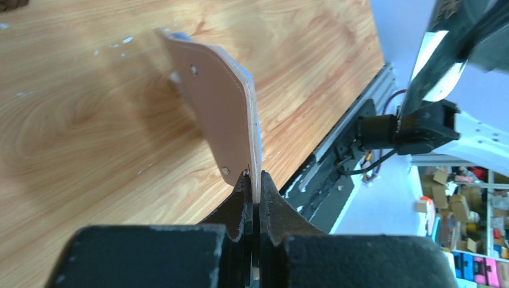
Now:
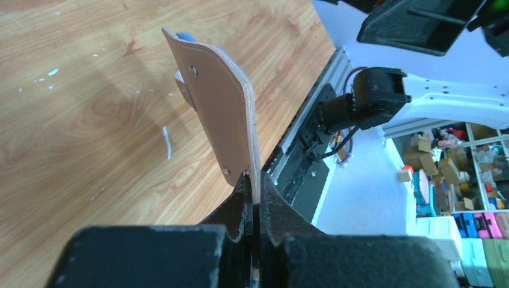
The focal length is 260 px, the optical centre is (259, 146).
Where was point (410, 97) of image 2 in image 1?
[459, 135]
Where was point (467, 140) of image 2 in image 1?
[486, 181]
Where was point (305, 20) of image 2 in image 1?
[363, 29]
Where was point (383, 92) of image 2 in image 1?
[433, 122]
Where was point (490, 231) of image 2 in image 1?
[487, 278]
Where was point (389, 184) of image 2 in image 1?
[405, 212]
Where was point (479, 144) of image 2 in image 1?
[498, 189]
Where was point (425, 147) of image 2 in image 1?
[440, 179]
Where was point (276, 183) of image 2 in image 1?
[303, 190]
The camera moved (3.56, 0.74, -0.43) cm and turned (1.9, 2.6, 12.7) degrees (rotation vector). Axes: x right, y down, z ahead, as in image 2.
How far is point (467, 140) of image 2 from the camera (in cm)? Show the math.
Same point in image 1: (486, 181)
Lens distortion: small
Corrected for the turn = (486, 181) rotated by (-1.9, -2.6, -12.7) degrees = (469, 140)
Disparity in x = 469 − 467 = 2 px, too small to triangulate
Estimated depth ≈ 414.3 cm
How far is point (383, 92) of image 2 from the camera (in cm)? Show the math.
Same point in image 1: (433, 122)
Lens distortion: small
Corrected for the turn = (433, 122) rotated by (-1.9, -2.6, -12.7) degrees = (408, 96)
Disparity in x = 408 − 383 = 25 px
Pixels from centre = 408 − 259 = 149 px
Depth = (focal length × move right − pixels from centre × move ahead) / disparity = (260 × 3.56 − 149 × (-0.43)) / 25 = (925.6 − (-64.07)) / 25 = 989.67 / 25 = 39.6 cm
